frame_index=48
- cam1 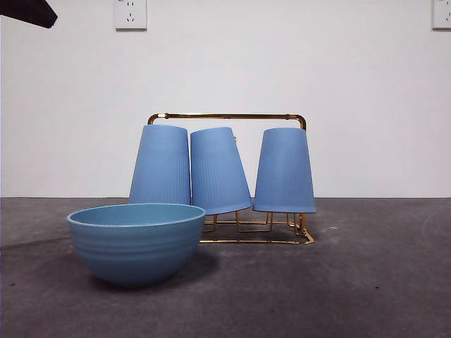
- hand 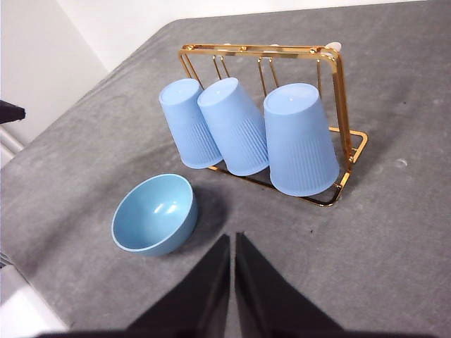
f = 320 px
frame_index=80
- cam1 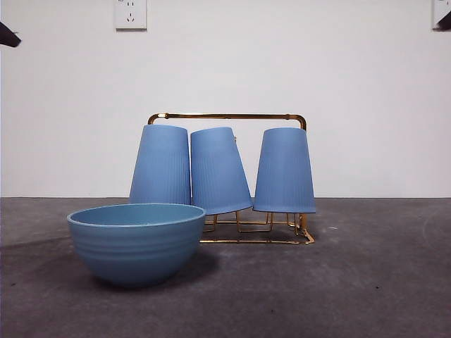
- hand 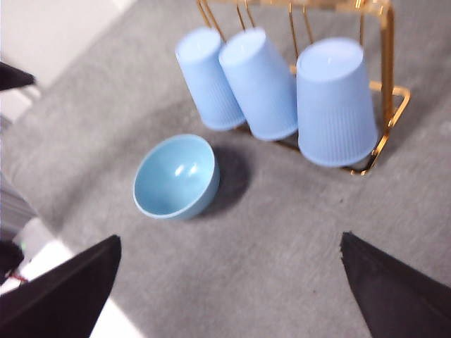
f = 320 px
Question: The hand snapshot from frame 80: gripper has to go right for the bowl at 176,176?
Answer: No

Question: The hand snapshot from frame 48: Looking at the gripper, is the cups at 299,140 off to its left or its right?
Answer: Right

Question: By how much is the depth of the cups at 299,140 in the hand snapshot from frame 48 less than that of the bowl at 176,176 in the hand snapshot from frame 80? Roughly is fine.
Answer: 14 centimetres

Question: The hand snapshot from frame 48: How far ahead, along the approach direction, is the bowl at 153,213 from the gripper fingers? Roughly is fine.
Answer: 31 centimetres

